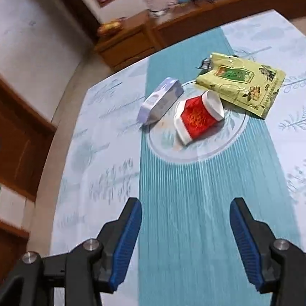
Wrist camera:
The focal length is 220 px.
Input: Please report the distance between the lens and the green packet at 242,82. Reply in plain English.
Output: Maybe 353mm.
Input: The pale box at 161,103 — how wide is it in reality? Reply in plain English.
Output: Looks like 48mm.
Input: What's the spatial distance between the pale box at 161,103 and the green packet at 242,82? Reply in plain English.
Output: Around 159mm.
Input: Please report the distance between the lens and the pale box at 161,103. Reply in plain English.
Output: Looks like 417mm.
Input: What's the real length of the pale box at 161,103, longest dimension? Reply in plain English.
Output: It's 116mm long.
